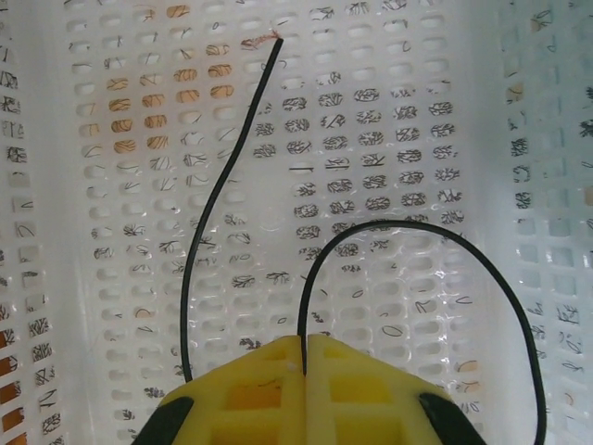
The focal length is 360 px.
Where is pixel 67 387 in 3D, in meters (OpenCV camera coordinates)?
(-0.104, 0.074, 0.160)

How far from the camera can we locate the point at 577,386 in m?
0.128

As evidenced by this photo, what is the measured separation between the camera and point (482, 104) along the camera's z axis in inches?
5.93

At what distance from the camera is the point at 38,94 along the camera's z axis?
0.159 meters

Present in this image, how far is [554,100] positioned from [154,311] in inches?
7.13

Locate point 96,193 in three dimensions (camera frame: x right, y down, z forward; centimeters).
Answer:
(-9.4, -1.4, 16.5)

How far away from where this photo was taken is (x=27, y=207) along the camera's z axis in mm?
153

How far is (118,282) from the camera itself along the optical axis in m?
0.166

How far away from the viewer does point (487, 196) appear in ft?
0.503

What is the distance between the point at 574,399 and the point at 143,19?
23.2cm

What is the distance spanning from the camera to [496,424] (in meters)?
0.159

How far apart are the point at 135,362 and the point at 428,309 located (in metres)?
0.137

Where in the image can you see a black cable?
(398, 222)

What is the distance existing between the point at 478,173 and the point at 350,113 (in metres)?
0.061

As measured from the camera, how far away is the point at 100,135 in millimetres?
164
